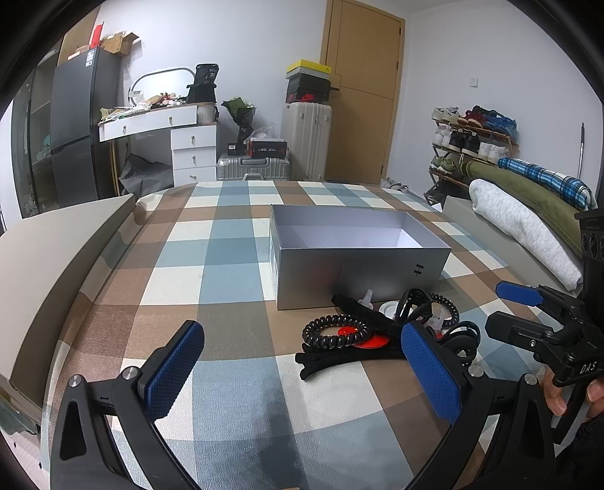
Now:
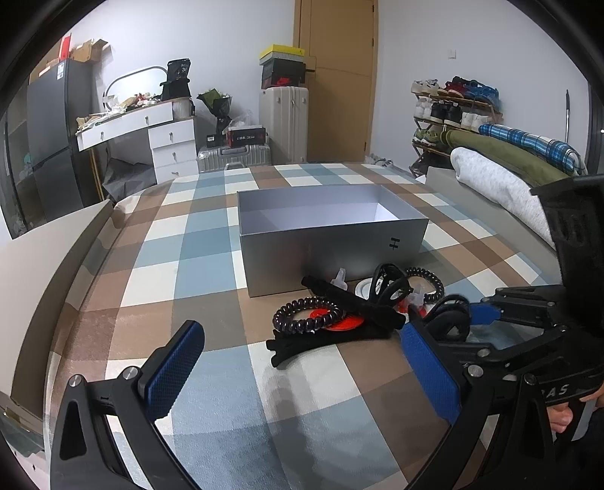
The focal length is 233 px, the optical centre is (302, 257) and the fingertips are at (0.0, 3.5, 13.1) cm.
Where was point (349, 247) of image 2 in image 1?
[378, 270]
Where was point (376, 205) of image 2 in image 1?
[400, 231]
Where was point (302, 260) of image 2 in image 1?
[333, 278]
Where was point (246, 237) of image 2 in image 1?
[285, 251]
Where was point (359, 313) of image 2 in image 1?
[387, 333]
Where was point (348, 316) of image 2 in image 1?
[374, 335]
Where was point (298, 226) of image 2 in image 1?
[329, 246]
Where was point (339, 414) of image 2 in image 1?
[361, 427]
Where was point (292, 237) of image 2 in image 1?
[328, 256]
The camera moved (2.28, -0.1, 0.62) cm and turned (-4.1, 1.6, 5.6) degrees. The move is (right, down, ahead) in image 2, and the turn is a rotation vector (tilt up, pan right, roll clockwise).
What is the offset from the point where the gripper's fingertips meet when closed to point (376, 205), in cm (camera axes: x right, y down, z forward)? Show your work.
Match in image 1: (400, 231)
Lens distortion: too large to triangulate
Depth by eye: about 28.9 cm
Right of the camera: about 9.7 cm
Down from the camera: about -6.9 cm
From the fingertips = (right, down, depth) - fingertips = (9.7, -6.9, 28.9) - (0.0, 3.5, 13.1) = (9.7, -10.4, 15.8) cm
If I closed now, would that point be between the fingertips? no
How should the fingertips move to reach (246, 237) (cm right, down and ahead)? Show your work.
Match in image 1: (285, 251)
Lens distortion: small
With the camera's turn undone = (285, 251) rotated by (4.1, -1.6, -5.6) degrees = (277, 236)
Disparity in x = 277 - 246 = 31 px
Pixels from centre = 277 - 302 = -25 px
Depth = (focal length * move right - pixels from centre * move ahead) / disparity = (233 * 2.28 - (-25) * 0.62) / 31 = (531.24 - (-15.5)) / 31 = 546.74 / 31 = 17.6 cm
Right of the camera = (x - centre x) * depth / focal length = (246 - 302) * 17.6 / 233 = -4.2 cm
Down from the camera = (y - centre y) * depth / focal length = (237 - 257) * 17.6 / 233 = -1.5 cm
From the fingertips = (right, down, depth) - fingertips = (-4.2, -1.5, 17.6) - (0.0, 3.5, 13.1) = (-4.2, -5.0, 4.5) cm
If I closed now, would that point be between the fingertips? no
